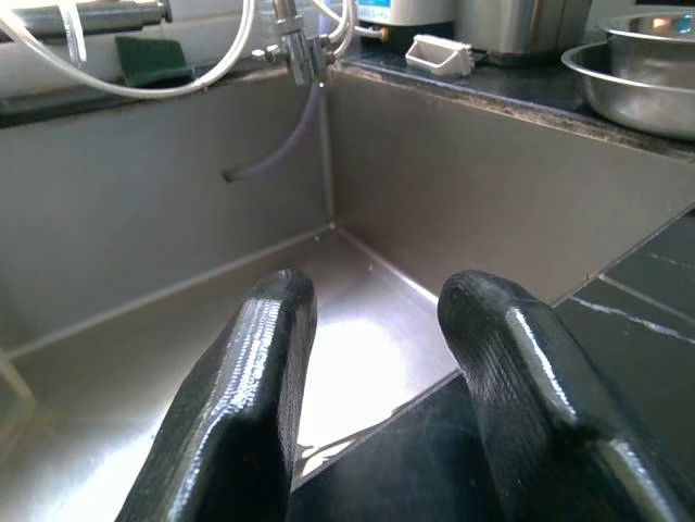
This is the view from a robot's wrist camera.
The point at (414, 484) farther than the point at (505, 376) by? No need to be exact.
Just about 0.02 m.
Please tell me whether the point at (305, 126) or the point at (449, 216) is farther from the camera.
The point at (305, 126) lies farther out.
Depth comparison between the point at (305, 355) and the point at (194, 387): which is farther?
That's the point at (305, 355).
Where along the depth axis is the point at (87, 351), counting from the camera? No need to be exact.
Roughly 0.46 m from the viewpoint.
